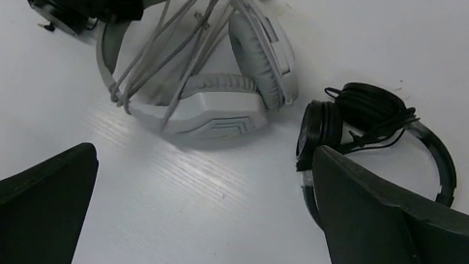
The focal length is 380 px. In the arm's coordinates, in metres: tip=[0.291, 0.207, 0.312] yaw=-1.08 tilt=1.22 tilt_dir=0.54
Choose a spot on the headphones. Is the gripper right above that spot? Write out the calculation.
Headphones: at (212, 104)
Spot straight below the gripper: (251, 211)
Offset right in the image ≈ -0.029 m
Offset up in the image ≈ 0.094 m
Image right, in the arm's axes = (cos(yaw), sin(yaw)) = (cos(-1.08), sin(-1.08)) = (0.471, -0.882)
Image up, in the arm's axes = (-sin(yaw), cos(yaw)) = (0.882, 0.471)
Move = offset right × image right + offset up × image up = -0.029 × (0.471, -0.882) + 0.094 × (0.882, 0.471) = (0.069, 0.070) m
Goal = tip + move = (0.291, 0.207) + (0.069, 0.070) = (0.360, 0.277) m
Length of the move = √(0.069² + 0.070²) = 0.098 m
Lined up (within 0.02 m)? 0.098 ≥ 0.02, so no
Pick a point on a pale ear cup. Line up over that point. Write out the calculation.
Pale ear cup: at (254, 66)
Spot straight below the gripper: (251, 211)
Offset right in the image ≈ 0.013 m
Offset up in the image ≈ 0.137 m
Image right, in the arm's axes = (cos(yaw), sin(yaw)) = (cos(-1.08), sin(-1.08)) = (0.471, -0.882)
Image up, in the arm's axes = (-sin(yaw), cos(yaw)) = (0.882, 0.471)
Move = offset right × image right + offset up × image up = 0.013 × (0.471, -0.882) + 0.137 × (0.882, 0.471) = (0.127, 0.053) m
Goal = tip + move = (0.291, 0.207) + (0.127, 0.053) = (0.418, 0.260) m
Length of the move = √(0.127² + 0.053²) = 0.138 m
Lined up already (within 0.02 m)? 0.138 ≥ 0.02, so no
